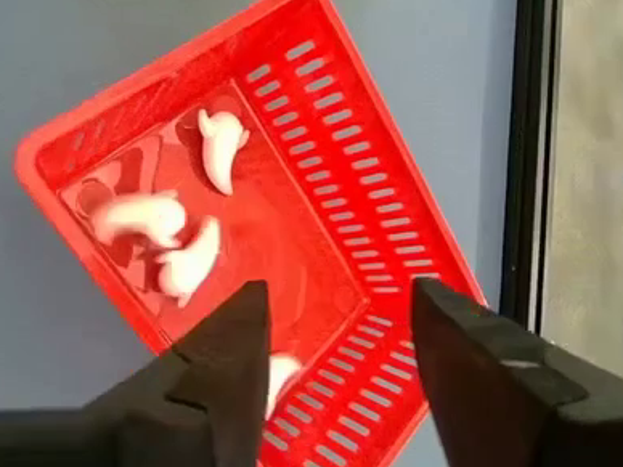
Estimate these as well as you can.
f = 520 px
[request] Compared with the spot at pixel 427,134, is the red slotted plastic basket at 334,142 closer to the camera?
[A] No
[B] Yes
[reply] B
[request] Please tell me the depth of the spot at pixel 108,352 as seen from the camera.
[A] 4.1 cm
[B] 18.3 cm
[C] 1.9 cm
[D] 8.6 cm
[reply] B
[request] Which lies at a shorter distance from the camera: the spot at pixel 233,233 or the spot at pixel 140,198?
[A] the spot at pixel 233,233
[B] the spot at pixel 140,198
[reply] B
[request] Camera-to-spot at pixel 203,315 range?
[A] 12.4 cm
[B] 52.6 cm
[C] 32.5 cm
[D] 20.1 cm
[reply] D
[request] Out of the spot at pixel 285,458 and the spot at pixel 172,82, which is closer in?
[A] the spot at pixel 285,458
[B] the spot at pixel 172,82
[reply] B
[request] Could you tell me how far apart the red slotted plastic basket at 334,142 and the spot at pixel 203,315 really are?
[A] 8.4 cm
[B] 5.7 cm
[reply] A
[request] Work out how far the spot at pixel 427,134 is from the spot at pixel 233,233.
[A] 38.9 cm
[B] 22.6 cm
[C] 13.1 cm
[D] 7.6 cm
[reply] C
